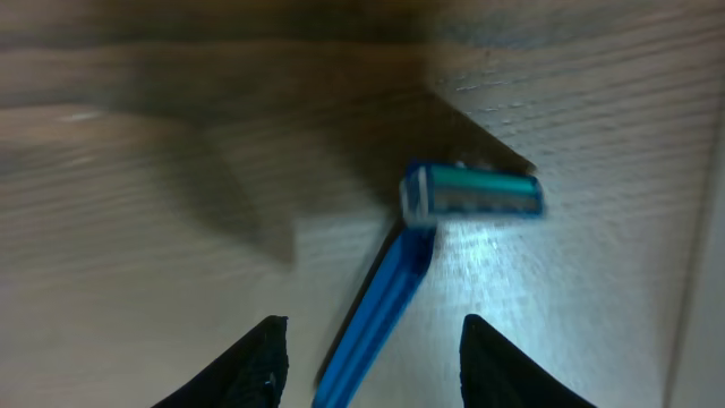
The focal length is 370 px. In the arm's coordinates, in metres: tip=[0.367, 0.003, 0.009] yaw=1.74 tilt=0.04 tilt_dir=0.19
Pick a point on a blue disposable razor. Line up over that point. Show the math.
Blue disposable razor: at (446, 192)
Where the gripper would land: (361, 292)
Gap right in the image ≈ 0.019 m
Gap up in the image ≈ 0.039 m
Image right, in the arm's axes = (cos(yaw), sin(yaw)) = (cos(1.74), sin(1.74)) = (-0.168, 0.986)
Image up, in the arm's axes = (-sin(yaw), cos(yaw)) = (-0.986, -0.168)
Move = gap right * image right + gap up * image up = 0.019 * (-0.168, 0.986) + 0.039 * (-0.986, -0.168) = (-0.042, 0.012) m
Goal = tip + move = (0.367, 0.003) + (-0.042, 0.012) = (0.325, 0.015) m
Distance to move = sqrt((-0.042)^2 + 0.012^2) = 0.044 m
Already lined up (within 0.02 m)? 0.044 >= 0.02, so no
